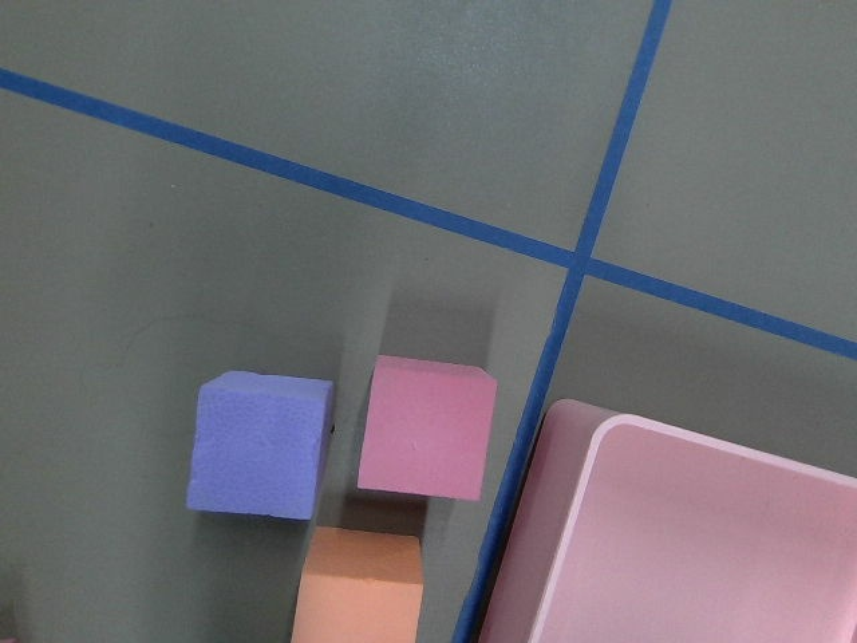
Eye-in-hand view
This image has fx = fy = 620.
For someone opposite the camera, to bring the pink cube @ (425, 425) closer to the purple cube @ (261, 441), should I say move it to your right or left?
right
If a finger tracing straight across the picture must touch the pink cube @ (425, 425) before the purple cube @ (261, 441), does it start from the left or right?
right
